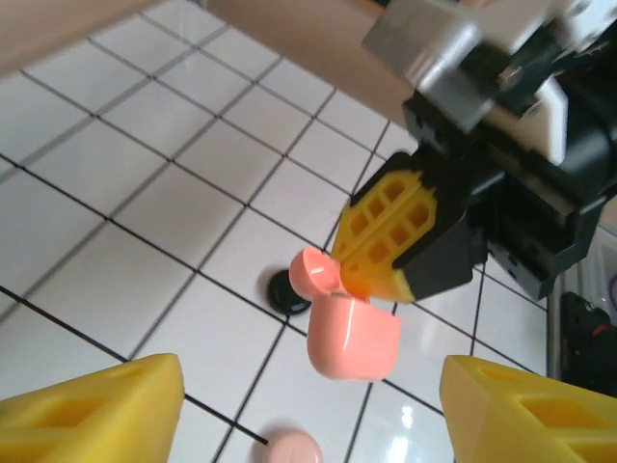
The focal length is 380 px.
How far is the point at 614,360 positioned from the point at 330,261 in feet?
1.414

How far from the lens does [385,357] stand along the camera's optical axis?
0.536 feet

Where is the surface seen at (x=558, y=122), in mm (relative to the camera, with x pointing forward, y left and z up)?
(137, -92, 41)

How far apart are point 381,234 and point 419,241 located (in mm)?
20

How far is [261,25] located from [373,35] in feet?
1.929

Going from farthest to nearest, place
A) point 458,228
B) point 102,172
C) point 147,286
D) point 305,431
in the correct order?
point 102,172 > point 147,286 > point 305,431 > point 458,228

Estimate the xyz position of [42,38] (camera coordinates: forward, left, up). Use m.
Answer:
(0.456, 0.318, 0.236)

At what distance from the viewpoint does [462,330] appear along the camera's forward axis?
0.436m

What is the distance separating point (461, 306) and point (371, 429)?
0.191 meters

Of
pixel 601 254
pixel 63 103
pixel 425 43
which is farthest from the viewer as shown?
pixel 601 254

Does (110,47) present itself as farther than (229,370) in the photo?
Yes

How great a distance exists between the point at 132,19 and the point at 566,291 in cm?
72.0

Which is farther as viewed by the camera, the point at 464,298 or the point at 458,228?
the point at 464,298

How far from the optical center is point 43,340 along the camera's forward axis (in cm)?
29.8

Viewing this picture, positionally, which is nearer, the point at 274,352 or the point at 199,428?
the point at 199,428

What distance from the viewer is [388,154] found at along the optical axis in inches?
22.20

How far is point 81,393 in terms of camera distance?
2.72 inches

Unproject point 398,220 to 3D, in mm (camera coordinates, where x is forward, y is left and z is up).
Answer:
(173, -42, 6)

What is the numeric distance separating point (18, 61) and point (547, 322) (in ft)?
2.351

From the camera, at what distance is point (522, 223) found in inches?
6.44

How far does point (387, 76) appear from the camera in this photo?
0.636 metres

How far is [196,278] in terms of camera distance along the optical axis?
367 mm

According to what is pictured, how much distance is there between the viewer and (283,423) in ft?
1.059
